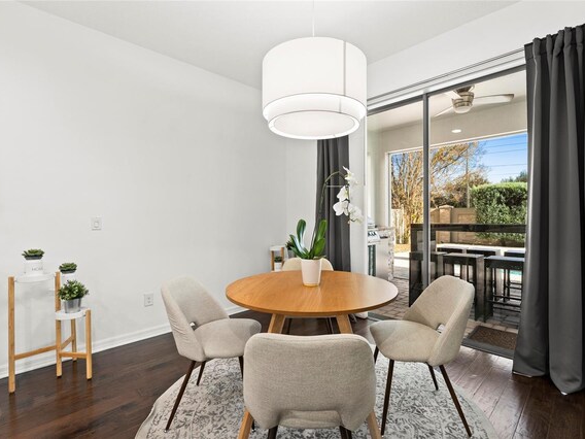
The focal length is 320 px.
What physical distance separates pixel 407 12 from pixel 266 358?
8.83 feet

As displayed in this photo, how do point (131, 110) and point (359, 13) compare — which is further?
point (131, 110)

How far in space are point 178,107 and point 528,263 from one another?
11.0 feet

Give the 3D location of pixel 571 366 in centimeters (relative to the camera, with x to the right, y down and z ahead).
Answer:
(178, 94, 199)

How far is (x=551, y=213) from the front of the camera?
2.11m

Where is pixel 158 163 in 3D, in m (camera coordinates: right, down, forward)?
(-1.30, -0.54, 3.14)

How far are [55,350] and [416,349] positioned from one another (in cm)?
266

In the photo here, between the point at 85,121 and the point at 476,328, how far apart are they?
3.81 metres

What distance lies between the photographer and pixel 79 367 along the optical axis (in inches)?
97.5

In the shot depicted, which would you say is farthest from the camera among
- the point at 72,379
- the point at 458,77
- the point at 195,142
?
the point at 195,142

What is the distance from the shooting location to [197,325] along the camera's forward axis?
6.78 ft

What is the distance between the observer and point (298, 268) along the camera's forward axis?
9.05 feet

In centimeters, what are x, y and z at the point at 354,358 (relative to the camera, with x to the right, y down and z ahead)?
(21, 46, 105)

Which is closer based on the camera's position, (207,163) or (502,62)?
(502,62)

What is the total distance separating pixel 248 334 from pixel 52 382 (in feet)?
4.98

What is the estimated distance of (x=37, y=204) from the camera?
249 centimetres

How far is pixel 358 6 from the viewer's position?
2.39 metres

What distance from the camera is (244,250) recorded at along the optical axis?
3.85m

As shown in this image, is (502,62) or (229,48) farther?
(229,48)

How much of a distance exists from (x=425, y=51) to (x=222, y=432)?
330 cm

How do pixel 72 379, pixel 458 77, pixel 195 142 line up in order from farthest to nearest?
pixel 195 142
pixel 458 77
pixel 72 379

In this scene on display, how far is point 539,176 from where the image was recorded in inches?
86.7

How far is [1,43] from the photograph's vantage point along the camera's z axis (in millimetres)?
2355
